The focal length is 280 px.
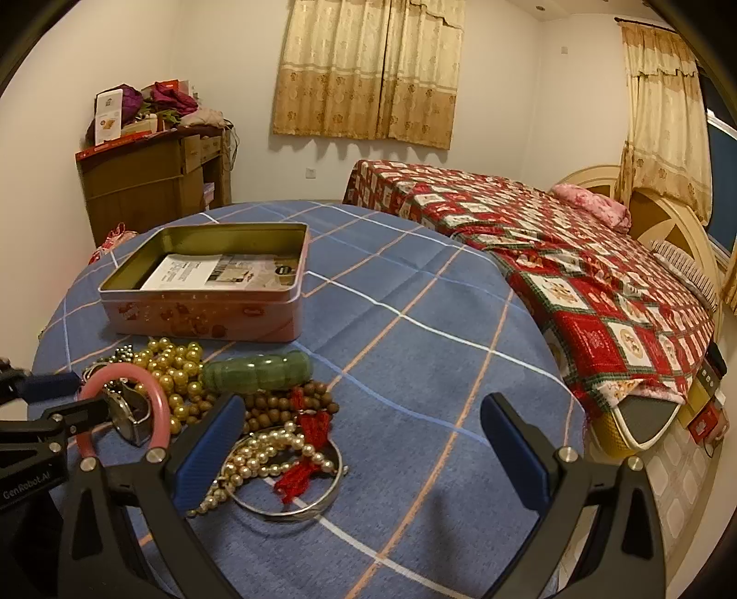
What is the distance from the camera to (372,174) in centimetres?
112.0

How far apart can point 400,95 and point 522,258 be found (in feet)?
6.892

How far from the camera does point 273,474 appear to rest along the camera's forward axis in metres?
0.132

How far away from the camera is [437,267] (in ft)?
1.122

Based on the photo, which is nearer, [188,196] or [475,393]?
[475,393]

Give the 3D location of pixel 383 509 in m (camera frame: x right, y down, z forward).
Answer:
(0.012, 0.099, 0.118)

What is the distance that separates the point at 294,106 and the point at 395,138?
844mm

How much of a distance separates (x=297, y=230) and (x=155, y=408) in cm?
24.8

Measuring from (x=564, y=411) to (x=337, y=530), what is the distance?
187 mm

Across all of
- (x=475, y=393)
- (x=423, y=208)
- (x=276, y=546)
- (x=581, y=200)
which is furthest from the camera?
(x=581, y=200)

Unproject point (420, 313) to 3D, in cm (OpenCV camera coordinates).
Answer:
(5.8, -0.1, 26.8)

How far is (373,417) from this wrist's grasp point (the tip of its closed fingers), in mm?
53

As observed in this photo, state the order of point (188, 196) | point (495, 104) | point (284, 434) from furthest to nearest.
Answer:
point (495, 104)
point (188, 196)
point (284, 434)

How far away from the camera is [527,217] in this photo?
27.40 inches

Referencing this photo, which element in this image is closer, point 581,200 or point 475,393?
point 475,393

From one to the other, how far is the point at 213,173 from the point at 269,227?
177.2 cm

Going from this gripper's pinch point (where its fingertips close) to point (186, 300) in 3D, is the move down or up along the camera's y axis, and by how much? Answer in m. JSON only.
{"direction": "up", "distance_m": 0.047}

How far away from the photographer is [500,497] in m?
0.120

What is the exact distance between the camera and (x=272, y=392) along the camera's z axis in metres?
0.157

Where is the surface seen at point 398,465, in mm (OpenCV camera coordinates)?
(21, 84, 141)

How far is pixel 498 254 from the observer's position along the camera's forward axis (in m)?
0.450

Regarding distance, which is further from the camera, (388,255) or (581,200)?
(581,200)

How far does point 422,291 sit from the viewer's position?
0.986 ft

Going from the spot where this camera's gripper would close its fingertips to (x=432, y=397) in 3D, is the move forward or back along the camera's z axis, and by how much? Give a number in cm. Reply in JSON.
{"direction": "forward", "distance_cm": 5.7}

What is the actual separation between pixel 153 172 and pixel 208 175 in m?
0.788

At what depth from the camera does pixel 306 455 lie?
0.133m

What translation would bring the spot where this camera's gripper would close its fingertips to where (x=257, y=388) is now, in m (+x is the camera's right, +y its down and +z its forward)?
(-0.059, 0.005, 0.020)
